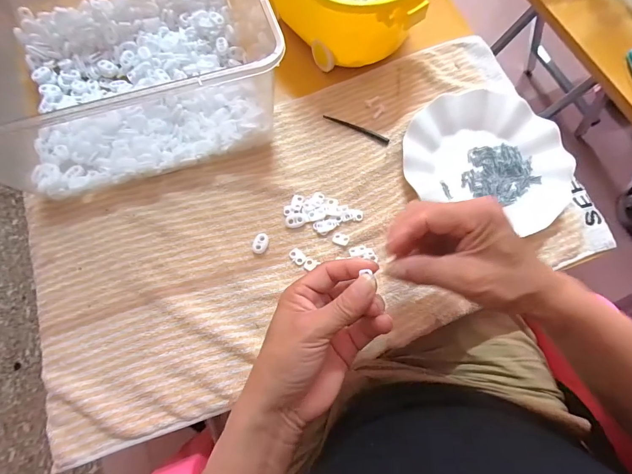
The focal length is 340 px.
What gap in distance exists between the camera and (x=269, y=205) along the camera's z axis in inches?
15.16

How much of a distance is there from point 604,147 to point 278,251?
3.690 feet

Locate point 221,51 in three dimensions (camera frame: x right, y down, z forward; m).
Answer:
(-0.119, -0.233, 0.426)

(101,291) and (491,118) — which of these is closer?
(101,291)

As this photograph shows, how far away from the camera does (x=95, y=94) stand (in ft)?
1.425

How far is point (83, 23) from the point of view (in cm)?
42.9

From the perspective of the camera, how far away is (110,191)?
37.5 centimetres

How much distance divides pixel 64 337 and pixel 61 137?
227mm

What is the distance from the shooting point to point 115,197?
380 millimetres

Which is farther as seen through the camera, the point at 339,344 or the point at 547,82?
the point at 547,82

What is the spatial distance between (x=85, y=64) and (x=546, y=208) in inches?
23.06

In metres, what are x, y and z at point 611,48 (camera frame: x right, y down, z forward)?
(0.426, -0.272, 0.489)

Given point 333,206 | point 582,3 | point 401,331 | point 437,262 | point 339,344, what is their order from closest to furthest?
point 437,262 → point 339,344 → point 401,331 → point 333,206 → point 582,3

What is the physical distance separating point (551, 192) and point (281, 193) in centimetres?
30.0

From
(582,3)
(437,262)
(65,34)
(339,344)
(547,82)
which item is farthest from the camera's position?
(547,82)

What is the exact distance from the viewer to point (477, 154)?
0.400 m

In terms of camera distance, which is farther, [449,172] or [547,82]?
[547,82]

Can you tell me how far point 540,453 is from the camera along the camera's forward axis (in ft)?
1.031

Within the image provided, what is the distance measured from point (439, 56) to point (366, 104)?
0.420 feet

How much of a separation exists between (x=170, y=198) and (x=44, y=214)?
0.136 m

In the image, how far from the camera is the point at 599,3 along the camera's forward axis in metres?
0.493

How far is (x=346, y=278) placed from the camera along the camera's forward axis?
275 millimetres

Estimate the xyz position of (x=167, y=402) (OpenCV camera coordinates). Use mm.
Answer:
(-139, 155, 316)
